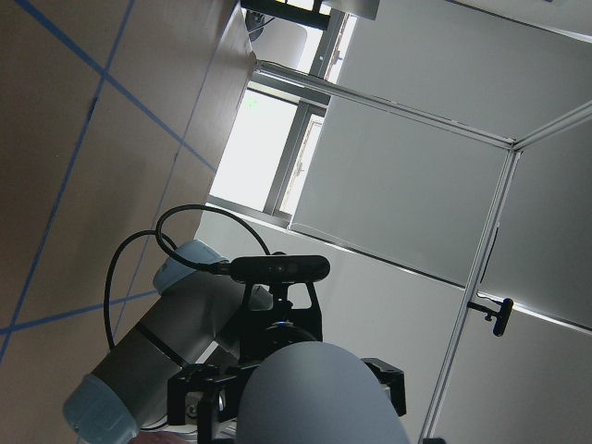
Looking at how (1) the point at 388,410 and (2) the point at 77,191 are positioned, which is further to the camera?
(2) the point at 77,191

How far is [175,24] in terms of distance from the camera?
31.19 inches

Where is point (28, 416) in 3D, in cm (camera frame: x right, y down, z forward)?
(-45.8, 33.0, 72.9)

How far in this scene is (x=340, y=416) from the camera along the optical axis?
0.153 meters

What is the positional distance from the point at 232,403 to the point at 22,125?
44.6 centimetres

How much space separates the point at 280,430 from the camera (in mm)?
152

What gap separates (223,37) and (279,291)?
2.662 feet

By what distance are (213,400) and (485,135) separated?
1.420 metres

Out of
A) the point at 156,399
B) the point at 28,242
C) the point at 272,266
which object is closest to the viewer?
the point at 272,266

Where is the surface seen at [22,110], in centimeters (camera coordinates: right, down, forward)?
(-31.7, -13.2, 49.7)

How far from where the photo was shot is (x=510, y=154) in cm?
138.9

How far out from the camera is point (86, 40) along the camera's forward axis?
0.567 m

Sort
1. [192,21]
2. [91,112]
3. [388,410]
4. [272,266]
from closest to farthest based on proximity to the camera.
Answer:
[388,410] → [272,266] → [91,112] → [192,21]

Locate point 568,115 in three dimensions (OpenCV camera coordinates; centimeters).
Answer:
(72.2, -28.8, 113.4)

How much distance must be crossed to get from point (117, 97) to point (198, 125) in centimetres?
34.5

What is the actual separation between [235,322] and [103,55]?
43.7 cm

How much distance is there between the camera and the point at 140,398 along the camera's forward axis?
0.402m

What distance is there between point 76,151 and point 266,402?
0.578 meters

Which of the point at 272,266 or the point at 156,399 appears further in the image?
the point at 156,399

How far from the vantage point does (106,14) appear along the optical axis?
0.590m

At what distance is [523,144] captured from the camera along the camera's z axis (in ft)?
4.330

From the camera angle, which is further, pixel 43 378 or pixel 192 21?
pixel 192 21

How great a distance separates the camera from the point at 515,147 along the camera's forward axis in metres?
1.373
